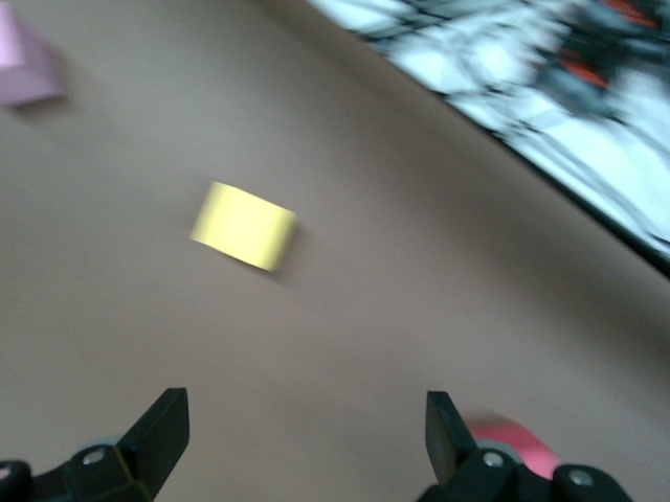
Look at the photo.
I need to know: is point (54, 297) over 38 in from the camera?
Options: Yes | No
No

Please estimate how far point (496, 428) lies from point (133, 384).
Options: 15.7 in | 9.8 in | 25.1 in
15.7 in

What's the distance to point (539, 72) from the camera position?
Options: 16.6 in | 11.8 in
16.6 in

